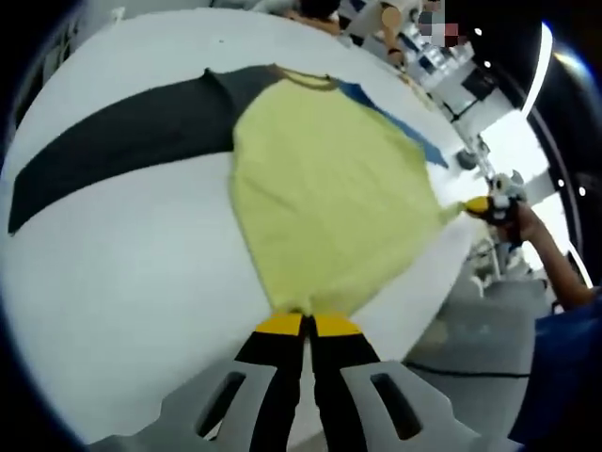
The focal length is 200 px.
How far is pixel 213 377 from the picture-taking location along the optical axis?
0.049 meters

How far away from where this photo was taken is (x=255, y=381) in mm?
52

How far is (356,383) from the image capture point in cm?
4.9
